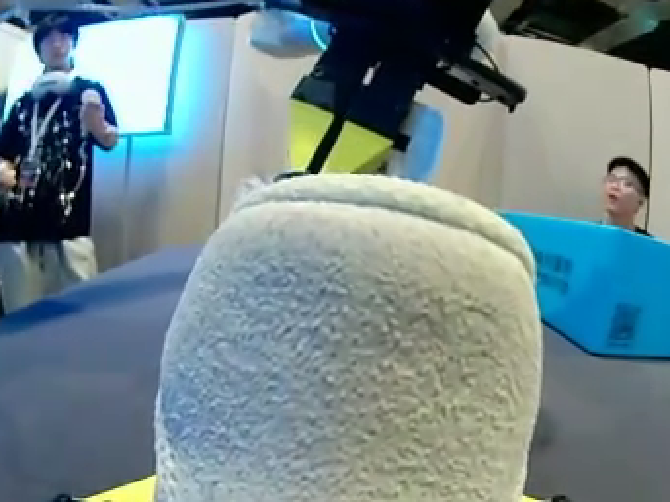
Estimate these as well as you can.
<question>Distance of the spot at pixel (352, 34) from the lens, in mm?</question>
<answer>171</answer>
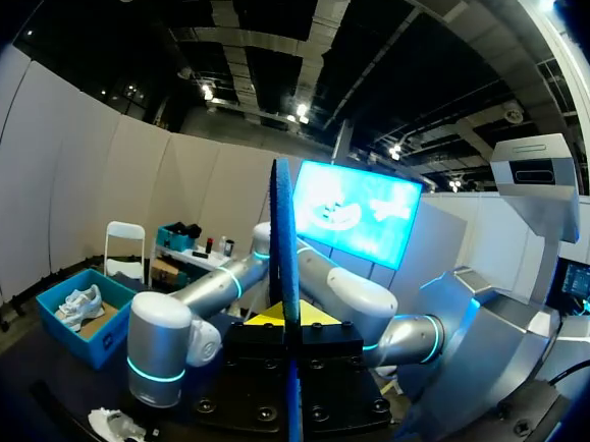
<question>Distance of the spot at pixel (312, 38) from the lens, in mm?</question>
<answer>2874</answer>
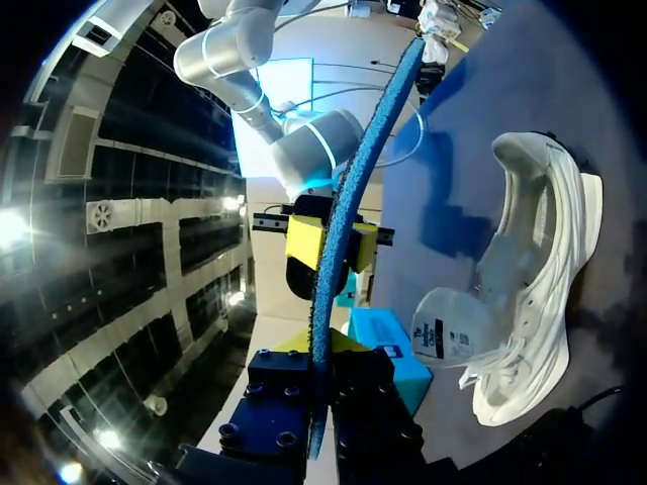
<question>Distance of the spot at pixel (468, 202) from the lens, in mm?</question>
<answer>299</answer>
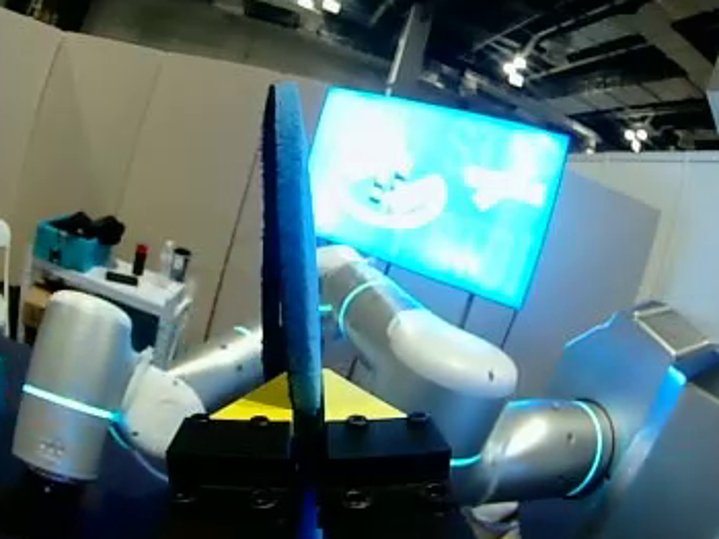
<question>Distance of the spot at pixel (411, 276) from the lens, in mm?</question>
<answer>2302</answer>
